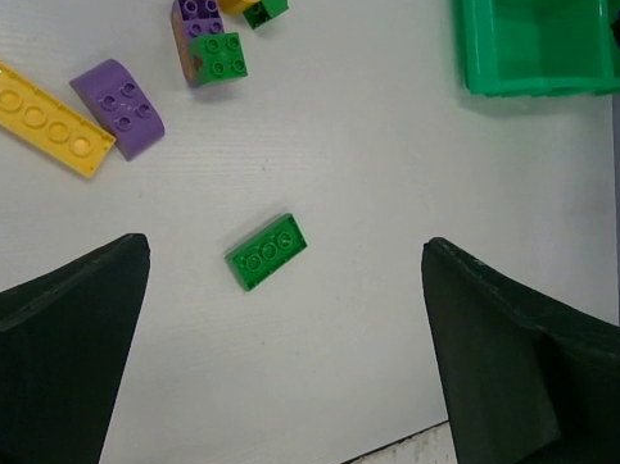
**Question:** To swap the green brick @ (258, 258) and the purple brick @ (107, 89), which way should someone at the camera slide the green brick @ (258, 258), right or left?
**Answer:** left

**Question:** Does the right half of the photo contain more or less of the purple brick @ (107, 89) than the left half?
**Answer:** less

